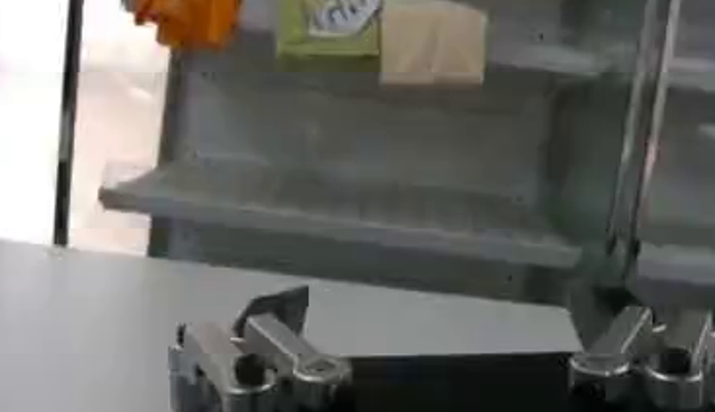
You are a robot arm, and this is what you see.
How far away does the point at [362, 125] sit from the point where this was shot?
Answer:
approx. 1.53 m
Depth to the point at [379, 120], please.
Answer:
approx. 1.52 m
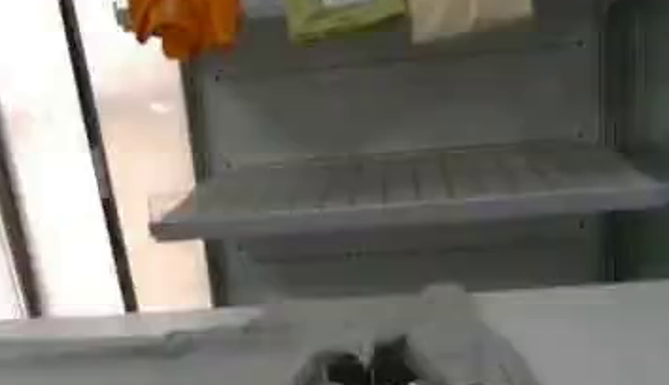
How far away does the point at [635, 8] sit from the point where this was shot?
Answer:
approx. 1.19 m
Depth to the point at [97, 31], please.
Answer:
approx. 1.63 m
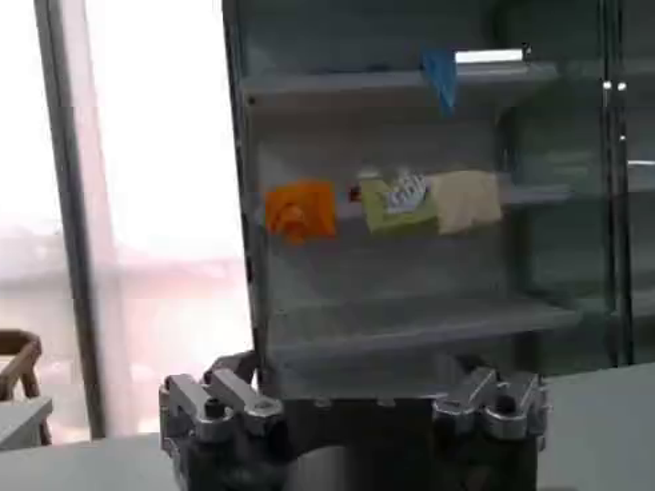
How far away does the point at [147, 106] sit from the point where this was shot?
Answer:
approx. 1.63 m
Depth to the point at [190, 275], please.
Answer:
approx. 1.68 m
